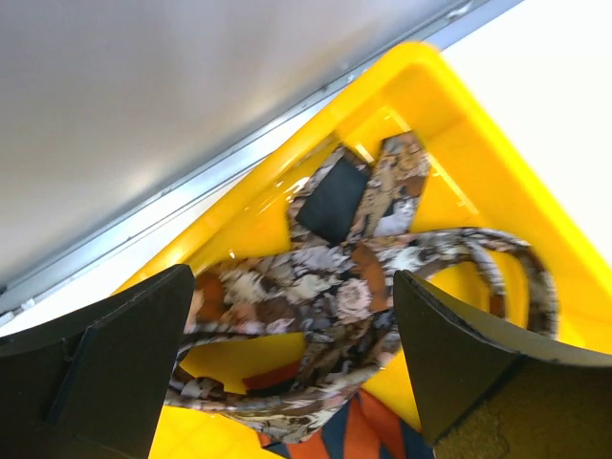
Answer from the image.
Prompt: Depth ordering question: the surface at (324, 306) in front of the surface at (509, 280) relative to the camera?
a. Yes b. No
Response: a.

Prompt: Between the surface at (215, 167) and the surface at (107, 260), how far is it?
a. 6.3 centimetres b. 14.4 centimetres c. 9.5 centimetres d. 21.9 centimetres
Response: c.

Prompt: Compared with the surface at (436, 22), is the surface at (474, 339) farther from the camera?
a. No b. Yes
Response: a.

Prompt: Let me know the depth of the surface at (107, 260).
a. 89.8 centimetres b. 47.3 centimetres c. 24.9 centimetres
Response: c.

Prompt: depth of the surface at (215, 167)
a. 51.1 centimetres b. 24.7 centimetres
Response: b.

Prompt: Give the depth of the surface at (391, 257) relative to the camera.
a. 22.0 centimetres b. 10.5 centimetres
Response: a.

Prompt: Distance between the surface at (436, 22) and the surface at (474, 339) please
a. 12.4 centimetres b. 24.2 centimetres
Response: b.

